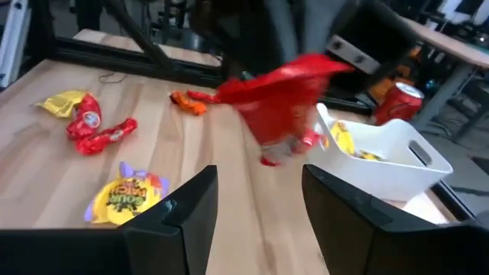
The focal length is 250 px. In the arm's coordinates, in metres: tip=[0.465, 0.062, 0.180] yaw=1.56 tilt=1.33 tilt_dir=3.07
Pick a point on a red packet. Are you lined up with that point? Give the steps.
Red packet: at (284, 103)
Where the gripper would land if it went straight down: (267, 177)
Offset right in the picture: about -0.004 m
Offset up in the picture: about -0.001 m
Picture right, in the arm's axes = (cos(yaw), sin(yaw)) = (cos(1.56), sin(1.56)) = (0.011, 1.000)
Picture up, in the arm's axes = (-sin(yaw), cos(yaw)) = (-1.000, 0.011)
Move = offset right * picture right + offset up * picture up = -0.004 * (0.011, 1.000) + (-0.001) * (-1.000, 0.011) = (0.001, -0.004) m
Target = tip + move = (0.465, 0.062) + (0.001, -0.004) = (0.466, 0.058) m
Distance to move = sqrt(0.001^2 + (-0.004)^2) = 0.004 m
Lined up (within 0.02 m)? 0.004 < 0.02, so yes
